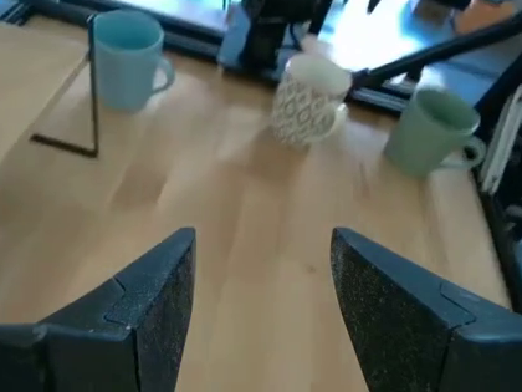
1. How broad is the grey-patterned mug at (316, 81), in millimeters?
Somewhere near 81mm.
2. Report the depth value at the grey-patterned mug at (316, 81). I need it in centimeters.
49.3cm from the camera.
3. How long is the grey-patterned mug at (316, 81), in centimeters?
Around 12.0cm long.
